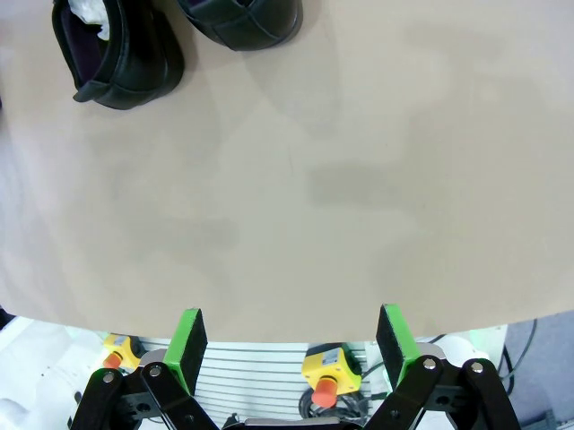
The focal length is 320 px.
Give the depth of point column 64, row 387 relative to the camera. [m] 0.570
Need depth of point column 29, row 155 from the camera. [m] 0.348
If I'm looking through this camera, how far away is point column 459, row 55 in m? 0.199
